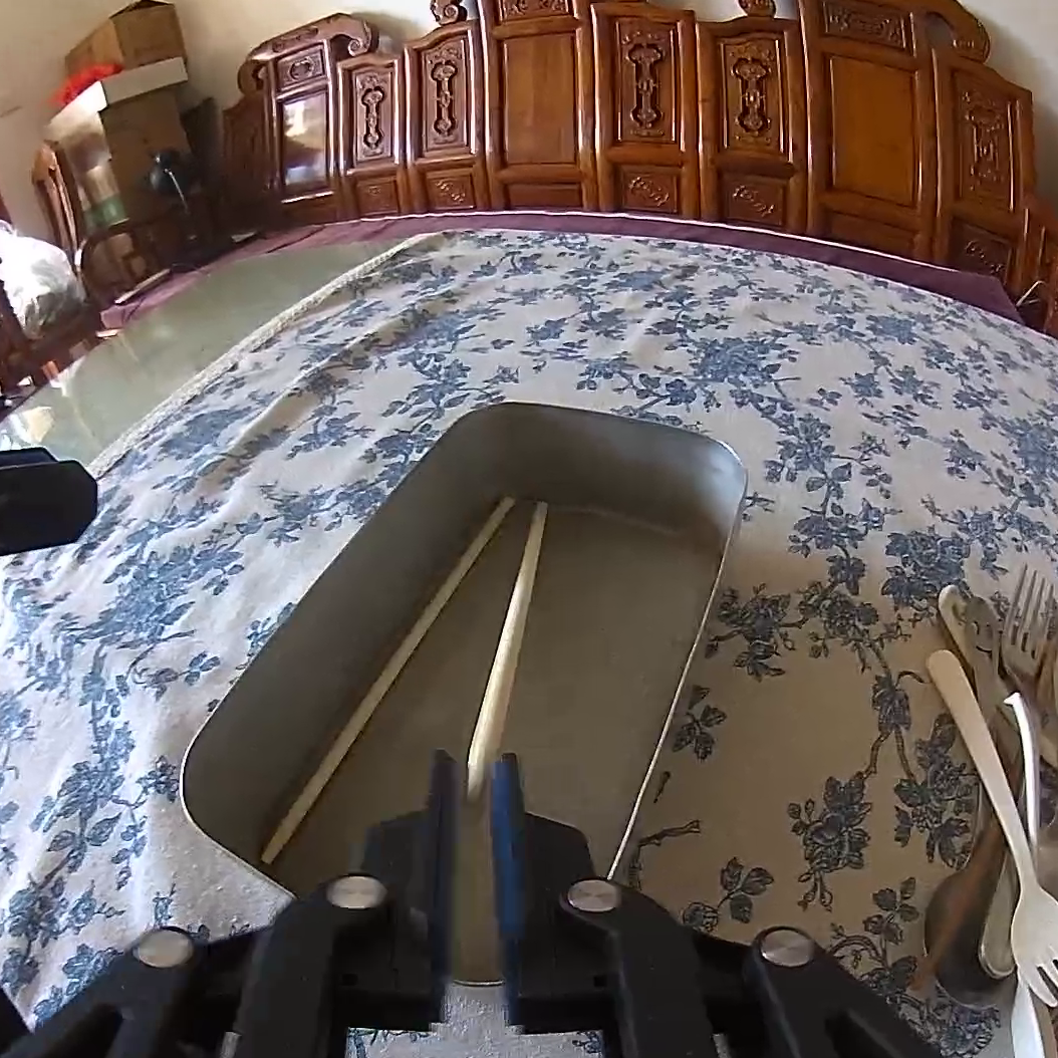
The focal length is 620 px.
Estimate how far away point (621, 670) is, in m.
0.223
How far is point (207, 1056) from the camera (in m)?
0.059
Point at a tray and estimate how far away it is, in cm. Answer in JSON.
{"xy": [640, 498], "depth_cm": 25.9}
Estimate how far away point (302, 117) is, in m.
1.250
